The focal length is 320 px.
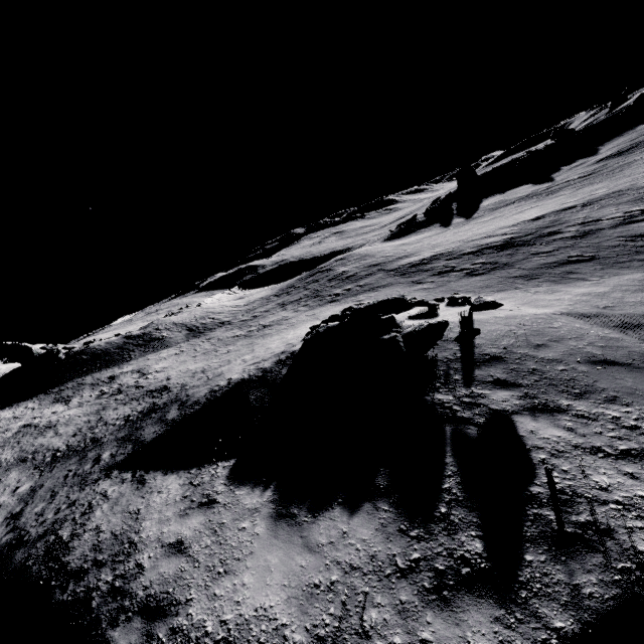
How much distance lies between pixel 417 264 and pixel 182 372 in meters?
17.0

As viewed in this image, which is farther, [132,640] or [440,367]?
[440,367]

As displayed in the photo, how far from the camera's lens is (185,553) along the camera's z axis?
21.2 feet

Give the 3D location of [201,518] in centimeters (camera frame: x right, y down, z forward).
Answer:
(-268, 439, 718)

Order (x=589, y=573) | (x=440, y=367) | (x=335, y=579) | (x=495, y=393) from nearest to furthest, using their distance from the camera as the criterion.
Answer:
(x=589, y=573) → (x=335, y=579) → (x=495, y=393) → (x=440, y=367)

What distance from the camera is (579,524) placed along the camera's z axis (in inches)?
177

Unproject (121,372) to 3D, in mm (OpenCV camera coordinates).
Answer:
(-16920, 4283, 27141)

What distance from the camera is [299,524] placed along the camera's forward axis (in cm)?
617

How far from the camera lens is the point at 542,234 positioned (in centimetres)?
1784

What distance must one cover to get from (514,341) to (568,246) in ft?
30.6

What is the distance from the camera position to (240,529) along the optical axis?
6.55 m

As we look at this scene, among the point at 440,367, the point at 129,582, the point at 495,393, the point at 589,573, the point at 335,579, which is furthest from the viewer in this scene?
the point at 440,367

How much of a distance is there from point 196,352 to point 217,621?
21.2 metres

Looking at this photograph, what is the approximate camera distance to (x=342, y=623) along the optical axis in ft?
14.6

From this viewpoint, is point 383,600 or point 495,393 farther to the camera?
point 495,393

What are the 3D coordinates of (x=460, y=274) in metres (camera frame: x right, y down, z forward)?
(7.32, -2.53, 17.05)

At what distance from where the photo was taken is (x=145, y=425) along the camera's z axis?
1384 centimetres

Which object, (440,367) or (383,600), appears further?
(440,367)

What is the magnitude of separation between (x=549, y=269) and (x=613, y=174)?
2140 centimetres

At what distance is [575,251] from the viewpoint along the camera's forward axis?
14.4 m

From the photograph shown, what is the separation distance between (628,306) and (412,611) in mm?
10258

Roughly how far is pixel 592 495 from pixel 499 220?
2639 centimetres

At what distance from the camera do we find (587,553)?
413 cm
